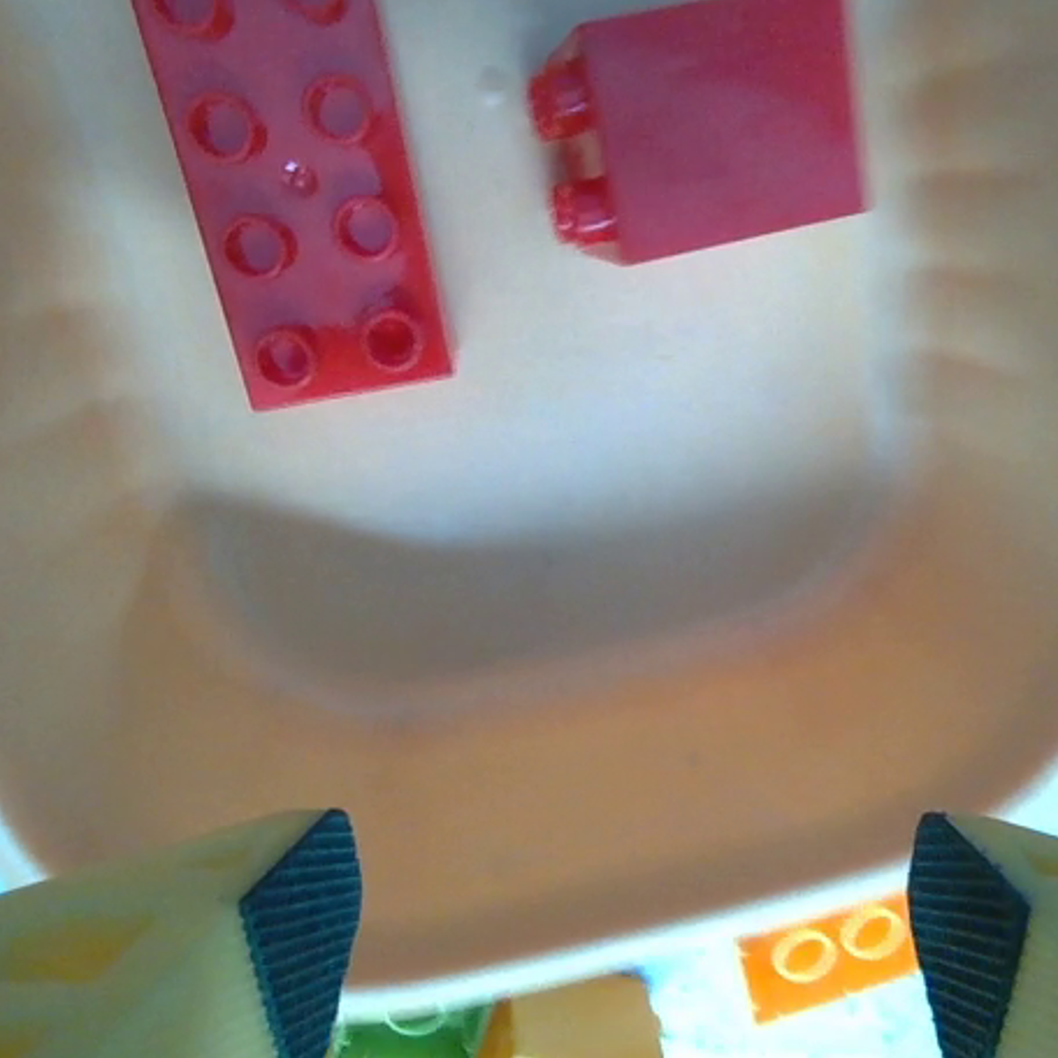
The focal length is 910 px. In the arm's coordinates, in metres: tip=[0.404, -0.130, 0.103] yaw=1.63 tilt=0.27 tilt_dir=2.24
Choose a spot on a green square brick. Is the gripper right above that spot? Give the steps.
Green square brick: at (439, 1040)
Going straight down, the gripper lands at: (537, 563)
Offset right in the image ≈ -0.025 m
Offset up in the image ≈ -0.109 m
Image right, in the arm's axes = (cos(yaw), sin(yaw)) = (cos(1.63), sin(1.63)) = (-0.059, 0.998)
Image up, in the arm's axes = (-sin(yaw), cos(yaw)) = (-0.998, -0.059)
Move = offset right * image right + offset up * image up = -0.025 * (-0.059, 0.998) + (-0.109) * (-0.998, -0.059) = (0.110, -0.019) m
Goal = tip + move = (0.404, -0.130) + (0.110, -0.019) = (0.514, -0.149) m
Length of the move = sqrt(0.110^2 + (-0.019)^2) = 0.112 m
Lined up (within 0.02 m)? 0.112 >= 0.02, so no
